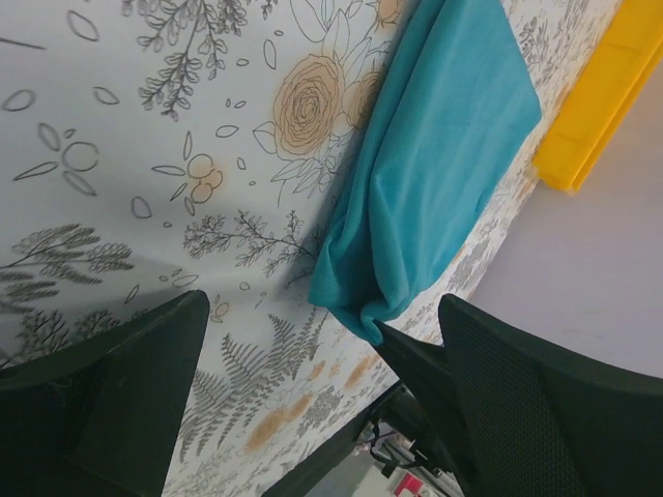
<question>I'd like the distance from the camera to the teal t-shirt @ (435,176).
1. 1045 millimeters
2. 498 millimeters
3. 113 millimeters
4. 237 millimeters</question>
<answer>4</answer>
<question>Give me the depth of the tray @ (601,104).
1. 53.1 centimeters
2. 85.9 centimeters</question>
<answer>1</answer>
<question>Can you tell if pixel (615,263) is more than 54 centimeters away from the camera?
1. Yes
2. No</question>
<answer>1</answer>
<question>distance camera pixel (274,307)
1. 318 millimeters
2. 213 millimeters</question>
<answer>2</answer>
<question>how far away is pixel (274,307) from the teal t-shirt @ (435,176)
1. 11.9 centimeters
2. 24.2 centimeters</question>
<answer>1</answer>
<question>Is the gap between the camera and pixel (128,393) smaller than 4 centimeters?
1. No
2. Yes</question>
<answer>1</answer>
